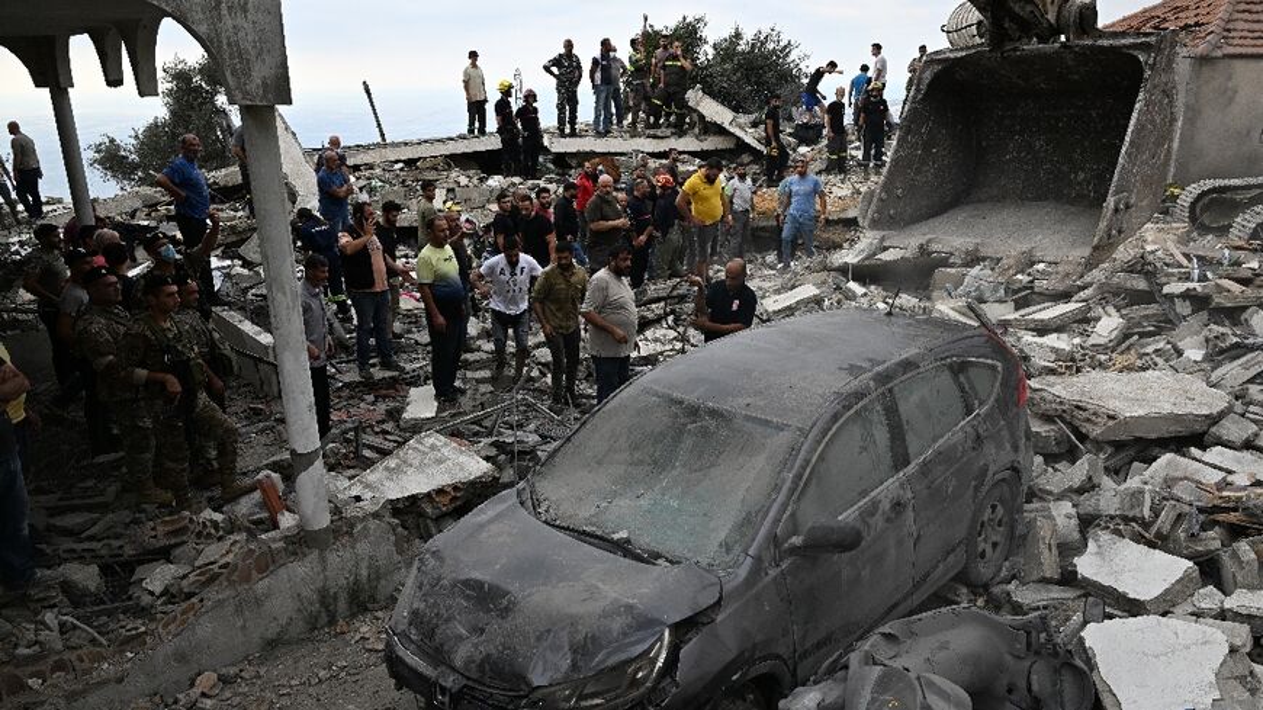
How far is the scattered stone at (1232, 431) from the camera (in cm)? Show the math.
Edge pixels: (1206, 431), (1260, 431)
Actual size ≈ 36.9 cm
Size in pixels = 1260 - 1206 = 54 px
Focal length ≈ 900 px
Depth = focal length × actual size / size in pixels = 900 × 36.9 / 54 = 615.0 cm
